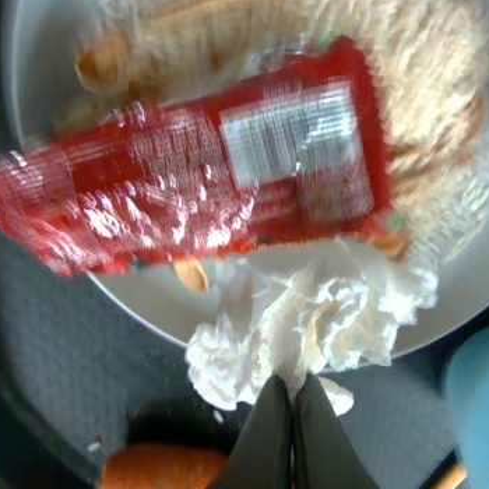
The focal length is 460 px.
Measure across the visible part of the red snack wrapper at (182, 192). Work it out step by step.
True span ≈ 10.5 cm
Edge pixels: (23, 243), (380, 130)
Span in pixels = √((380 − 23)² + (243 − 130)²) = 374 px
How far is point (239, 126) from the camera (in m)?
0.11
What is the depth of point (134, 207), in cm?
11.9
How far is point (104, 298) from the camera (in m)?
0.17
